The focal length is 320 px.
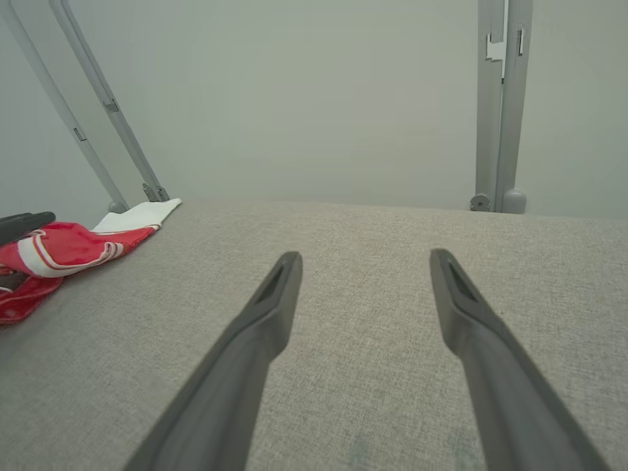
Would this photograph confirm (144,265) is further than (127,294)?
Yes

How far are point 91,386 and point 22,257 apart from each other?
0.22 metres

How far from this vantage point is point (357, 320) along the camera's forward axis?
8.78 inches

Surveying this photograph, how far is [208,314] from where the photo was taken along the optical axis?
0.890 ft

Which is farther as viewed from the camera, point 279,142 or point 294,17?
point 279,142

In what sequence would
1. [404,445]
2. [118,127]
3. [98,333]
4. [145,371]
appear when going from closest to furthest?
[404,445] → [145,371] → [98,333] → [118,127]

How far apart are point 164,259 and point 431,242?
0.28 metres

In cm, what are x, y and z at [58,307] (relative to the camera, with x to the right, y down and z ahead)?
(-25.3, 7.2, 34.7)

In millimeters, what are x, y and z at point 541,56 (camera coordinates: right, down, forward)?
(332, -264, 429)

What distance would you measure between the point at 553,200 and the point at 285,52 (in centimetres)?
56.9

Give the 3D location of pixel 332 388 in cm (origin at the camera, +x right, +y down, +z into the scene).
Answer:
(1.1, 8.8, 18.6)

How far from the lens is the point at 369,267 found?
269mm

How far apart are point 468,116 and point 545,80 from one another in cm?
12.0

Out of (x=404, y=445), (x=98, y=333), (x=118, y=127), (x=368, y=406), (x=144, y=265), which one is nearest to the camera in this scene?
(x=404, y=445)

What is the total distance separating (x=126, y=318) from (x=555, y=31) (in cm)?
62.3

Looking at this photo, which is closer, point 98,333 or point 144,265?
point 98,333

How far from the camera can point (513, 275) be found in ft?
0.73

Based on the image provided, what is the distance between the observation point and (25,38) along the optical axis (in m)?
0.81

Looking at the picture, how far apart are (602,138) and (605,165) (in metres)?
0.04

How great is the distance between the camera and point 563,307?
188 mm

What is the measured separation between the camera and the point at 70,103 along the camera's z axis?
2.990ft

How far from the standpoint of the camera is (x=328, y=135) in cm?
67.9

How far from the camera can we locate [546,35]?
41.3cm
